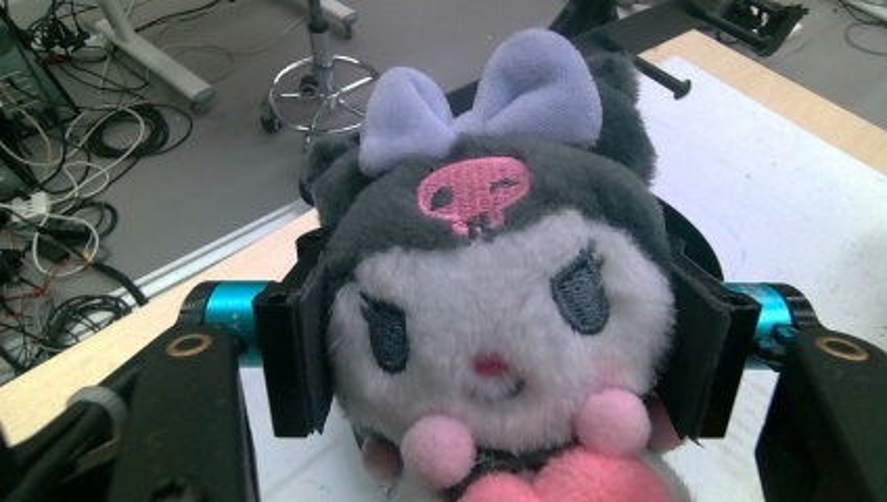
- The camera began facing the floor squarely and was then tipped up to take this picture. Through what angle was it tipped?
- ~34°
